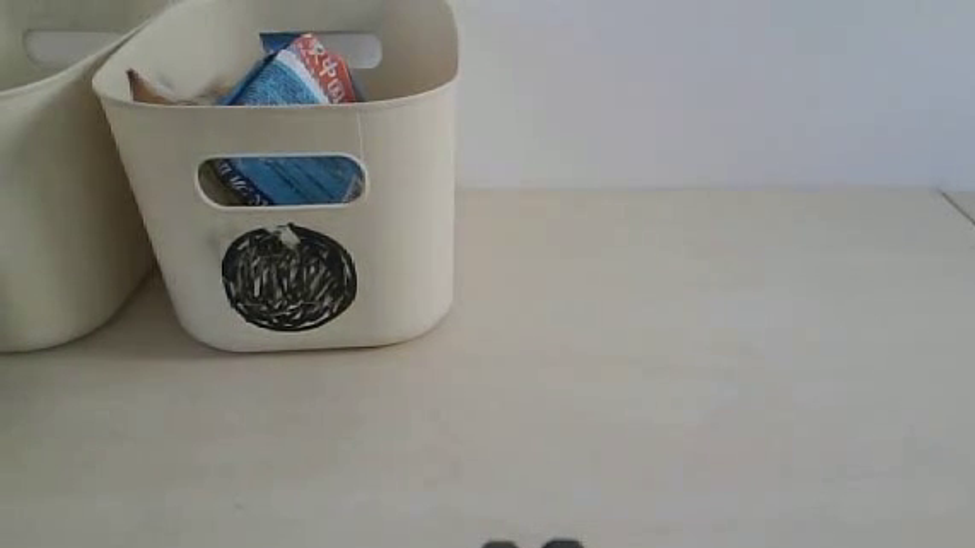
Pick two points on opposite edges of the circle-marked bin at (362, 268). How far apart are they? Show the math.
Real size ~ 15.7 cm
Edges: (128, 175), (453, 175)
Apparent size = 453 - 128 = 325 px
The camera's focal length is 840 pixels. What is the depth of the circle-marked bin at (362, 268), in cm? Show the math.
Distance from the camera = focal length * real size / apparent size = 840 * 15.7 / 325 = 40.6 cm
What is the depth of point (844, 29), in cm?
59.2
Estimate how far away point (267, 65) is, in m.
0.424
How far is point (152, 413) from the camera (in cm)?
42.7
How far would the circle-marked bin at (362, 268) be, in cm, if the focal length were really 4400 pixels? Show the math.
Distance from the camera = focal length * real size / apparent size = 4400 * 15.7 / 325 = 212.6 cm
